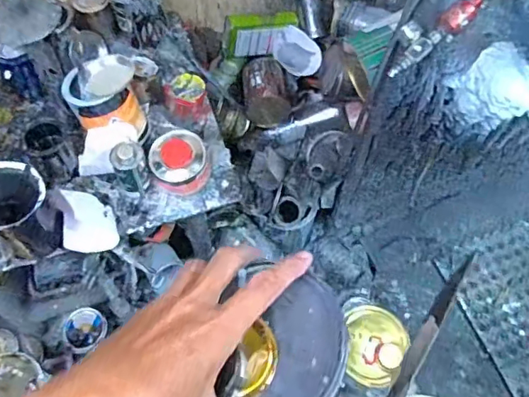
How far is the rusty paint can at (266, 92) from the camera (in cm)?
123.8
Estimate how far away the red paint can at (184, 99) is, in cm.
98.3
